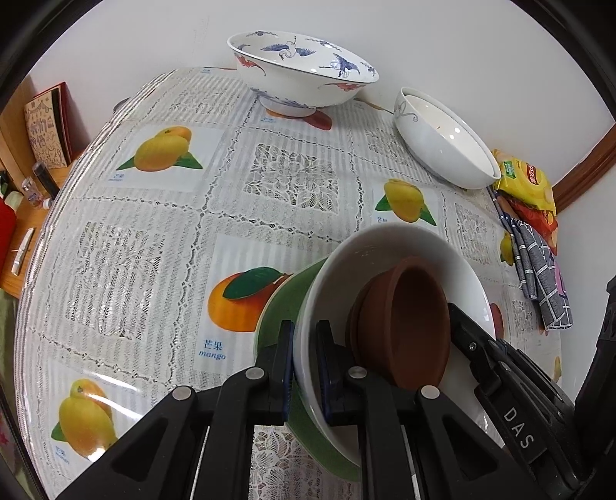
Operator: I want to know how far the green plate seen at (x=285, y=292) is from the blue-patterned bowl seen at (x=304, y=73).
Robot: Approximately 18.4 centimetres.
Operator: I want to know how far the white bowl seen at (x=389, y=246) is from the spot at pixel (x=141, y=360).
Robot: Approximately 16.1 centimetres.
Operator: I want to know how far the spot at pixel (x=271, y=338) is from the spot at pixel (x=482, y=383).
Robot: Approximately 11.5 centimetres.
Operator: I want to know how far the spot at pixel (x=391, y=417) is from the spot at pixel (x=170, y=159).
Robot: Approximately 23.2 centimetres.
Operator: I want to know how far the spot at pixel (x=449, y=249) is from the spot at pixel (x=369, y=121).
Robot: Approximately 26.3 centimetres.
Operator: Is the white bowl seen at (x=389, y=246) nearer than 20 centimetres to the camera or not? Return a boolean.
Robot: true
